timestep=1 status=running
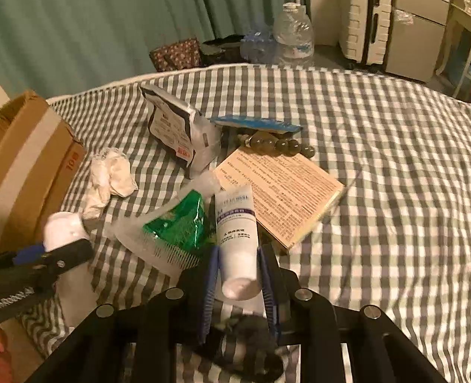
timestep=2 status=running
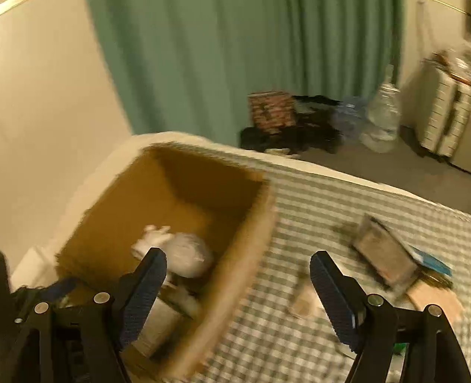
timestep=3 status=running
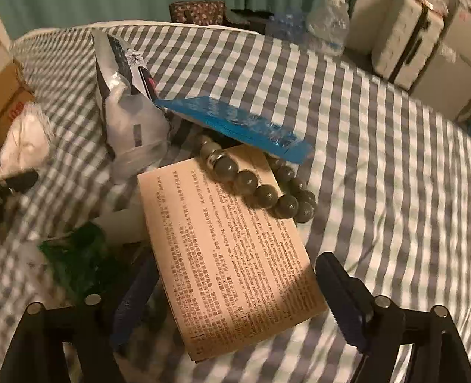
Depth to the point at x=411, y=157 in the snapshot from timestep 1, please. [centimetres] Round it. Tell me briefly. Roughly 21 cm.
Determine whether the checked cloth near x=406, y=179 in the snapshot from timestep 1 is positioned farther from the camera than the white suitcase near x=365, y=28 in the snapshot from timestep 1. No.
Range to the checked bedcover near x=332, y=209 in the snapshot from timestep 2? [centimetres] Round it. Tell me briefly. The depth is 39 cm.
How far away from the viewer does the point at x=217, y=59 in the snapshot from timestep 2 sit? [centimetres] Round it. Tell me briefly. 93 cm.
